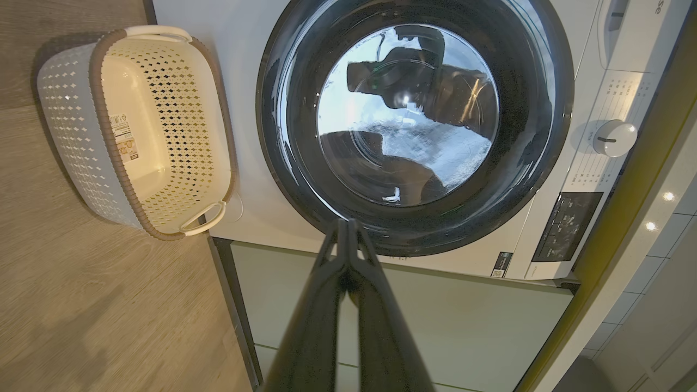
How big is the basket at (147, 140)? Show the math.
True span: about 28.6 cm
Endpoints: (112, 31), (179, 238)
Span in pixels = sqrt((179 - 112)^2 + (238 - 31)^2) = 218 px
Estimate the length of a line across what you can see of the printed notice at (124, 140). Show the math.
True span: about 7.8 cm
Endpoints: (116, 115), (131, 160)
Span in pixels = sqrt((131 - 116)^2 + (160 - 115)^2) = 47 px
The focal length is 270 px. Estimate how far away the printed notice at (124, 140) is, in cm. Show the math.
Distance from the camera = focal length * true span / span in pixels = 270 * 7.8 / 47 = 44.8 cm
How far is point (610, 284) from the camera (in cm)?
45.9
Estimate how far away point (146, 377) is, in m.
0.538
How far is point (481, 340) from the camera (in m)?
0.602
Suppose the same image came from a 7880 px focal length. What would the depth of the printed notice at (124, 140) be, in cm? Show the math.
Distance from the camera = focal length * true span / span in pixels = 7880 * 7.8 / 47 = 1307.7 cm
